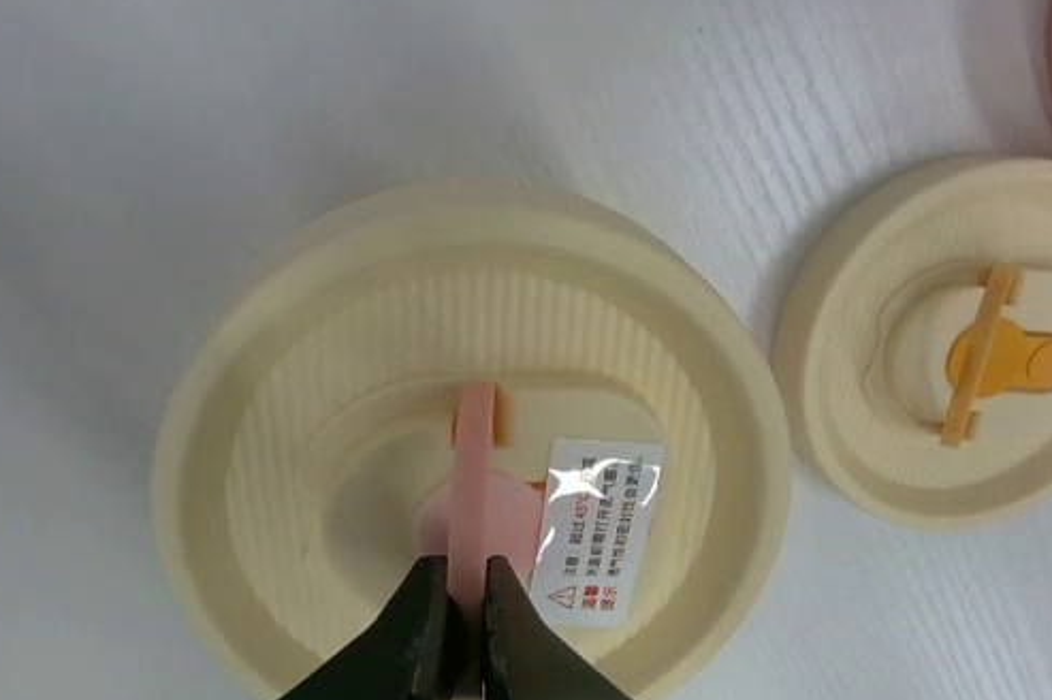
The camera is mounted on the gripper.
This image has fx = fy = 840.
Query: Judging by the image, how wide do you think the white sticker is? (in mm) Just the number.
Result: 20
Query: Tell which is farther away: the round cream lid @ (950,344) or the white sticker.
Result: round cream lid
